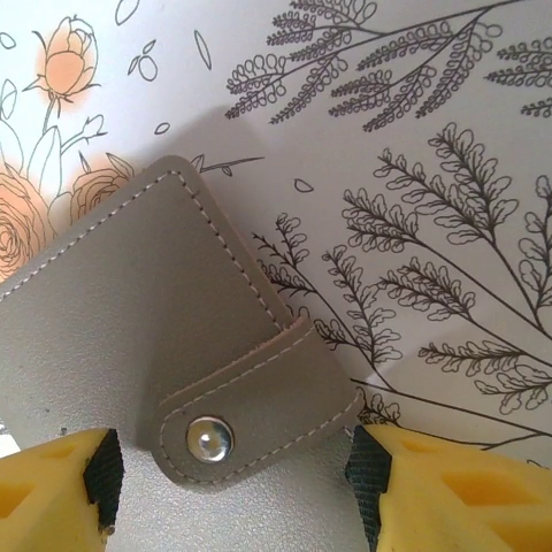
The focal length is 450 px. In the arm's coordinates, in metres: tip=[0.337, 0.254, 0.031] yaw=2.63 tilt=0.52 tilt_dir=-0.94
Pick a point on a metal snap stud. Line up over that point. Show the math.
Metal snap stud: pixel (207, 437)
Where the gripper would land: (239, 446)
Offset right in the image ≈ -0.004 m
Offset up in the image ≈ 0.005 m
Image right, in the arm's axes = (cos(yaw), sin(yaw)) = (cos(2.63), sin(2.63)) = (-0.872, 0.490)
Image up, in the arm's axes = (-sin(yaw), cos(yaw)) = (-0.490, -0.872)
Move = offset right * image right + offset up * image up = -0.004 * (-0.872, 0.490) + 0.005 * (-0.490, -0.872) = (0.001, -0.006) m
New position = tip + move = (0.337, 0.254) + (0.001, -0.006) = (0.338, 0.248) m
Length of the move = sqrt(0.001^2 + (-0.006)^2) = 0.006 m
Already lined up (within 0.02 m)? 0.006 < 0.02, so yes
